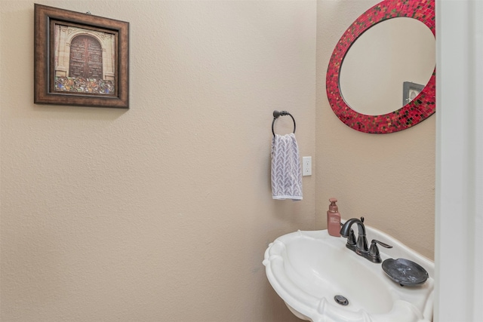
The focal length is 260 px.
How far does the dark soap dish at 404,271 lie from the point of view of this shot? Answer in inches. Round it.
That's 35 in.

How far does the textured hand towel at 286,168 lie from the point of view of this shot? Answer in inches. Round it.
That's 46 in.

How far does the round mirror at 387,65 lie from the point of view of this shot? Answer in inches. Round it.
That's 41 in.

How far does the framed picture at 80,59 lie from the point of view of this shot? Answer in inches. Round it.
That's 36 in.

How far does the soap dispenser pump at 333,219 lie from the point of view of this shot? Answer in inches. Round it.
That's 46 in.

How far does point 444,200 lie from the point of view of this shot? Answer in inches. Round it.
That's 18 in.

